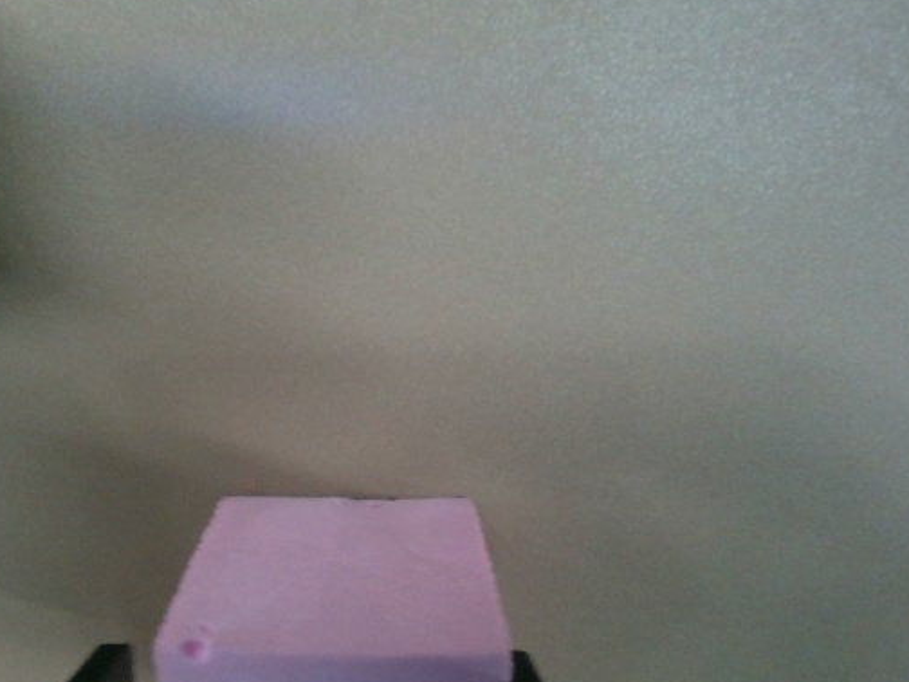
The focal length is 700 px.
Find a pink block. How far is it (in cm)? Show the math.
Position in the image: (334, 646)
Opposite edges: (159, 675), (509, 675)
Apparent span = 509 - 159 = 350 px
Real span ≈ 5.8 cm
Depth = focal length · real span / apparent span = 700 · 5.8 / 350 = 11.6 cm
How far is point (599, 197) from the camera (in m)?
0.14
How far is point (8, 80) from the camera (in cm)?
13.8
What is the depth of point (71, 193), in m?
0.15
